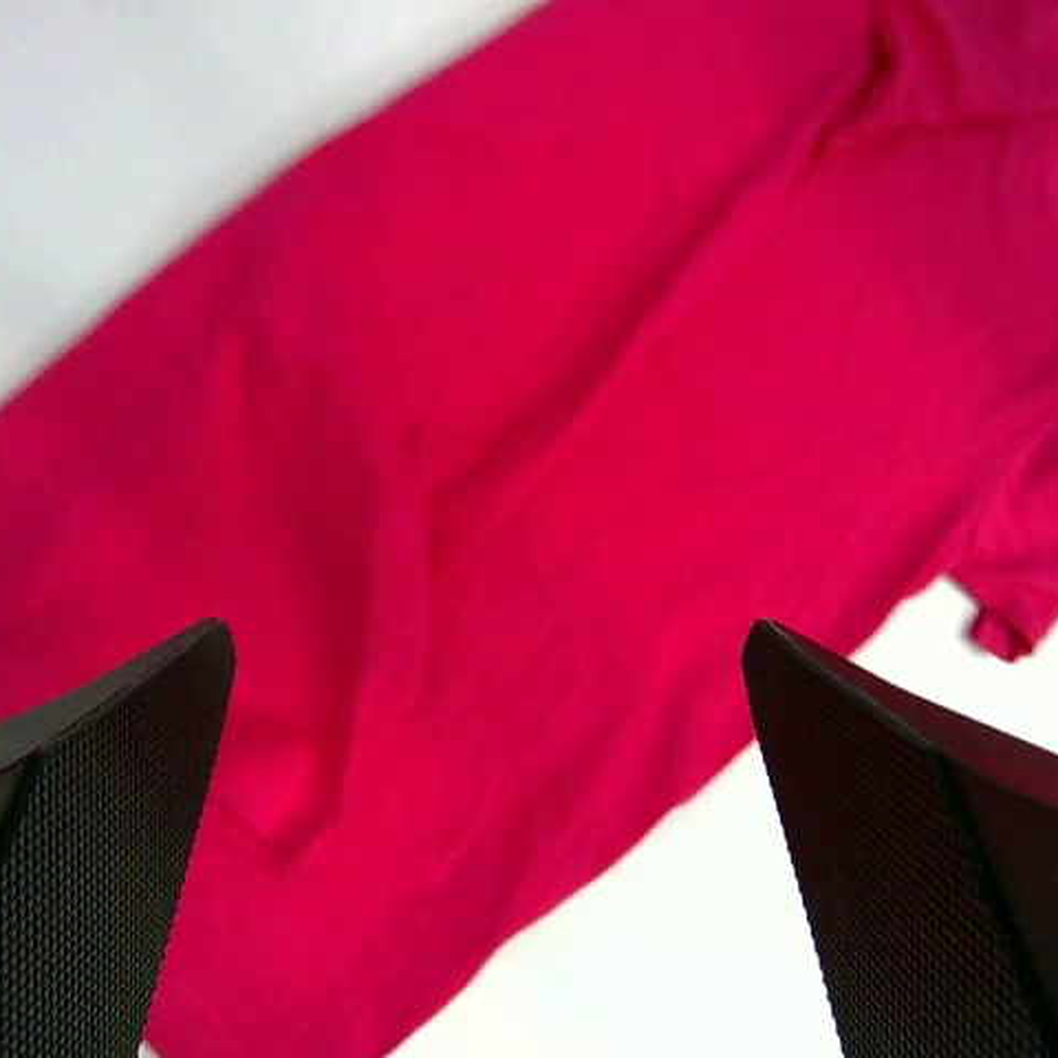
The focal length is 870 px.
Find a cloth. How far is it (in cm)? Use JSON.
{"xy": [702, 318], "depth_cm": 37.9}
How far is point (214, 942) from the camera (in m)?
0.311
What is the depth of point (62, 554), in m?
0.289
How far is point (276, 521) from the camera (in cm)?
31.1
